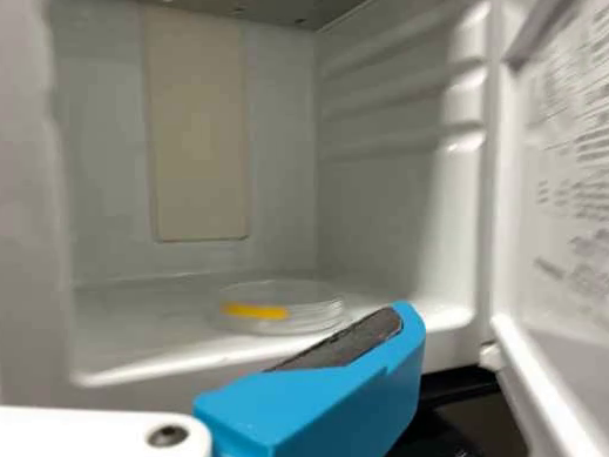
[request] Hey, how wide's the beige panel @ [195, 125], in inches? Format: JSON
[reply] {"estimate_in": 3.8}
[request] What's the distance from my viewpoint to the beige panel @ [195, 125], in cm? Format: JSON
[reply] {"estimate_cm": 52.6}
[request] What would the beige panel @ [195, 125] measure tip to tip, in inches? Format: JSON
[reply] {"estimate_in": 8.6}
